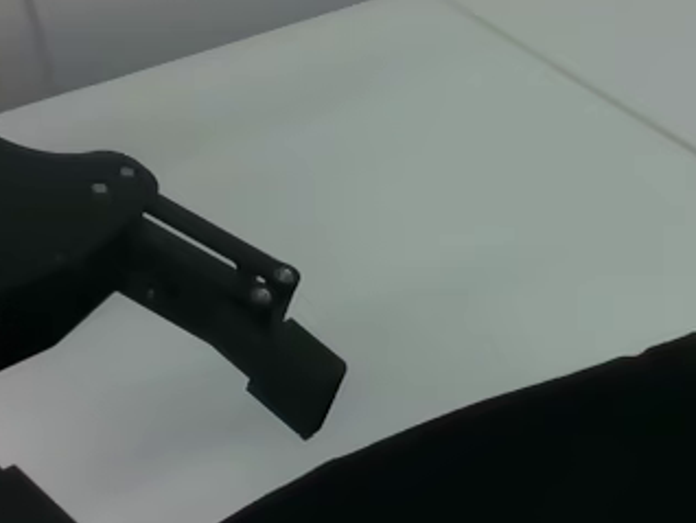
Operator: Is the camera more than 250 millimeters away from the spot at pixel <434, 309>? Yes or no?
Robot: Yes
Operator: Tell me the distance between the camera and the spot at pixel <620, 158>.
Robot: I'd estimate 588 millimeters.
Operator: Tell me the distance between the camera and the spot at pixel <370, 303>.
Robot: Somewhere near 525 millimeters.
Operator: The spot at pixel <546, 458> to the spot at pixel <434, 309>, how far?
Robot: roughly 100 millimeters
